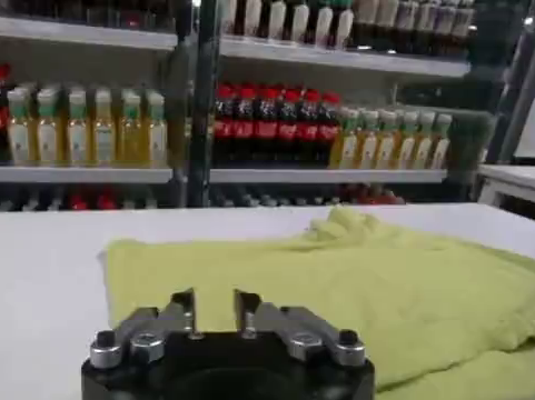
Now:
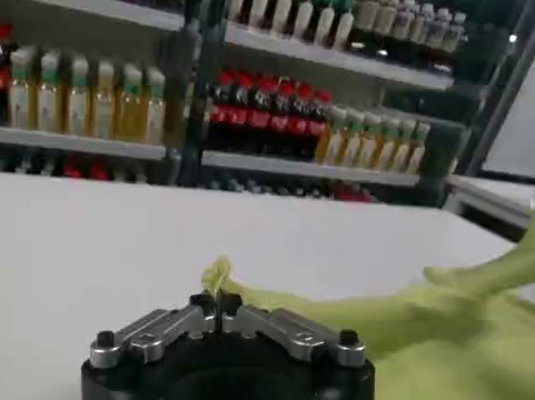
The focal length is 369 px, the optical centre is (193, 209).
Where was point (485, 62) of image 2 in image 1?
[503, 44]
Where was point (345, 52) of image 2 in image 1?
[349, 51]
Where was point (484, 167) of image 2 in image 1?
[518, 153]
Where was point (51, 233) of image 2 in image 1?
[33, 276]
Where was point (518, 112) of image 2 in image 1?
out of view
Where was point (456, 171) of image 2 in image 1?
[487, 161]
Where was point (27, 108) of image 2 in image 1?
[27, 145]
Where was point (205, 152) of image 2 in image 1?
[212, 170]
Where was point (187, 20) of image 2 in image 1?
[180, 38]
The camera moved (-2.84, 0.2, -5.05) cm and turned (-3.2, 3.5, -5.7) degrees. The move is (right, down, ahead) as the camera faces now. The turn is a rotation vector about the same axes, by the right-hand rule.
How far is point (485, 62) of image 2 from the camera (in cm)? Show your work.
Same point in image 1: (503, 44)
Lens distortion: small
Without the rotation = (503, 44) rotated by (3.2, -3.5, 5.7) degrees = (488, 58)
Shift in y = 58 − 62 = -4 px, too small to triangulate
Estimated depth ≈ 120.7 cm
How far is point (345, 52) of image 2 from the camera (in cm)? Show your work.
Same point in image 1: (349, 51)
Lens distortion: small
Without the rotation = (349, 51) rotated by (3.2, -3.5, 5.7) degrees = (342, 46)
Shift in y = 46 − 52 = -6 px, too small to triangulate
Estimated depth ≈ 117.2 cm
